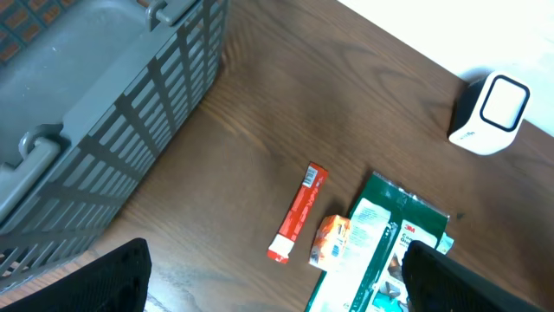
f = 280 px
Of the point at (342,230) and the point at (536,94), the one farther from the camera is the point at (536,94).
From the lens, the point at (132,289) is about 84 mm away.
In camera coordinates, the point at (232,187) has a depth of 425 mm.
